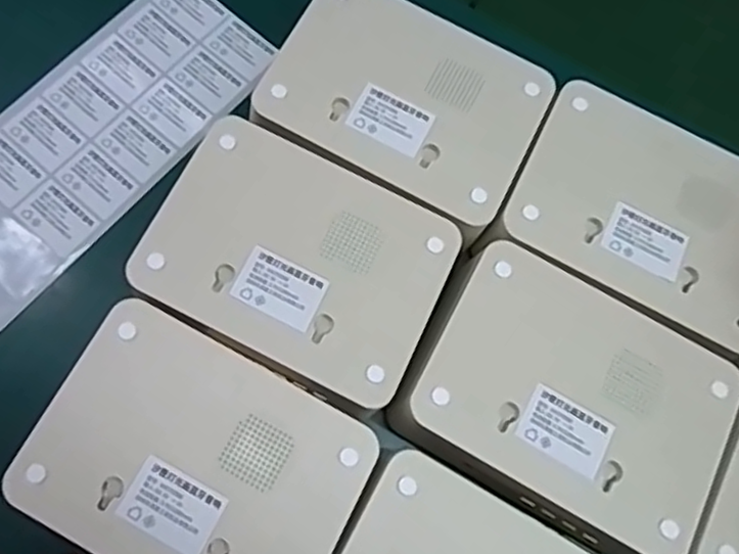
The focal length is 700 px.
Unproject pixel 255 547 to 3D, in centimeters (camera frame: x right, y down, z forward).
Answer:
(-5.0, 11.6, 30.1)

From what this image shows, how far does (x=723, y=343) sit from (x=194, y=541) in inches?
10.54

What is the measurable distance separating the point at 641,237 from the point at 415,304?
123mm

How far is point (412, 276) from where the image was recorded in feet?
1.13

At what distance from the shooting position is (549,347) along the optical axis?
34.6 centimetres

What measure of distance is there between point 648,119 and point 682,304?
0.10m

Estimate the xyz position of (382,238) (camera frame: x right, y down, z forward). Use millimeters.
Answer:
(6, -19, 346)

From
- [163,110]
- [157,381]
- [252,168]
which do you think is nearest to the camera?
[157,381]

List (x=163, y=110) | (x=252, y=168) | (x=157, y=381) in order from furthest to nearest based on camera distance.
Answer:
(x=163, y=110) > (x=252, y=168) > (x=157, y=381)

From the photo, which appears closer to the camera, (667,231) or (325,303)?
(325,303)

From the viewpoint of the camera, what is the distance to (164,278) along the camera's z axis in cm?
32.2

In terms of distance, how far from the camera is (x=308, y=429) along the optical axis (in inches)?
12.44

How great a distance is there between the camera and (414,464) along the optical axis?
1.052 feet

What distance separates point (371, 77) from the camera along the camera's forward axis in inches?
14.47

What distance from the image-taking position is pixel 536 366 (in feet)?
1.12

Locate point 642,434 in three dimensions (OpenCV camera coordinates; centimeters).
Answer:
(12.6, 7.3, 34.4)

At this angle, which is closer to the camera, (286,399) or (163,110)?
(286,399)

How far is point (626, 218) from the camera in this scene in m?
0.37

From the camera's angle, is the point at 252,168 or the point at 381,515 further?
the point at 252,168

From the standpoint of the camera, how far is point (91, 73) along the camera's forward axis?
395 mm

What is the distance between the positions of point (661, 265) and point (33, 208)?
33.2 cm

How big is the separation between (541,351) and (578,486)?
0.203 feet

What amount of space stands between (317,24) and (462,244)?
0.14 meters
